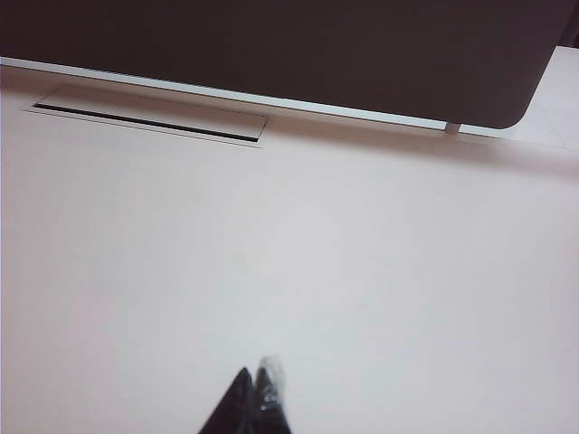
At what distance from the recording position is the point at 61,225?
0.462m

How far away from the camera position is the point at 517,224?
1.760 feet

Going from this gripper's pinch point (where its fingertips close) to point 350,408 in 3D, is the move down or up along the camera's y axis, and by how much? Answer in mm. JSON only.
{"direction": "down", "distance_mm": 116}

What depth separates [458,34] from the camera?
606 mm

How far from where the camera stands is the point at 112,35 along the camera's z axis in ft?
2.288

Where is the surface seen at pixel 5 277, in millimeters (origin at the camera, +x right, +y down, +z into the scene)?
(-279, 59, 399)

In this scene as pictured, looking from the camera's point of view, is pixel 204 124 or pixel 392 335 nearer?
pixel 392 335

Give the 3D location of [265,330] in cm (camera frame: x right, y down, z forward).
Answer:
(-2.7, 10.5, 37.7)

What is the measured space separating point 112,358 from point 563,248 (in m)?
0.514

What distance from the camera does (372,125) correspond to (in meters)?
0.728

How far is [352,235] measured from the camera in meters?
0.490

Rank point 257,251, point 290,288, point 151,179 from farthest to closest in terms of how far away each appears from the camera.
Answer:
point 151,179 > point 257,251 > point 290,288

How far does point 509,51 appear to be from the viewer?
0.609 m

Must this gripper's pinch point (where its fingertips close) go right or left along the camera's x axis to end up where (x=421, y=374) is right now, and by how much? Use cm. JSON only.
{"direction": "right", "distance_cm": 11.8}

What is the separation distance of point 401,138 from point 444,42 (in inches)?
6.18

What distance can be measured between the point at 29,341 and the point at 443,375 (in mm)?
354

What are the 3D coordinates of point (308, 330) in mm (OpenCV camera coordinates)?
(13, 106, 381)

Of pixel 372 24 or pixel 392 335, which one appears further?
pixel 372 24

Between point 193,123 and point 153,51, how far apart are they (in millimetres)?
151

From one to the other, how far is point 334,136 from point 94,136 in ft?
1.214

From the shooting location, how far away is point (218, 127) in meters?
0.670

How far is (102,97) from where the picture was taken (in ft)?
2.367

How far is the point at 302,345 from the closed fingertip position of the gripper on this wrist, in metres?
0.284

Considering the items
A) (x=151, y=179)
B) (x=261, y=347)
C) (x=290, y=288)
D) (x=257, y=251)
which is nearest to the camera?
(x=261, y=347)

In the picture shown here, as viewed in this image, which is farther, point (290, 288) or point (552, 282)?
point (552, 282)

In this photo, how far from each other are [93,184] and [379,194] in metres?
0.373

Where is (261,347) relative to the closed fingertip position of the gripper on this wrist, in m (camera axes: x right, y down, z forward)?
(-0.021, 0.079, 0.268)
